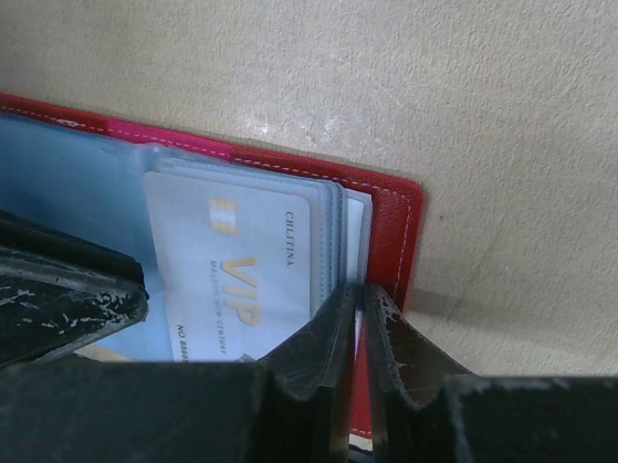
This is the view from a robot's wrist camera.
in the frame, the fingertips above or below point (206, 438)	Above
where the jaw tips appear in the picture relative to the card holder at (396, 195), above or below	Below
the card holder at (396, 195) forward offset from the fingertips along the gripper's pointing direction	0.5 in
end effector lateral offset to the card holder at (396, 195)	Right: 0.4 in
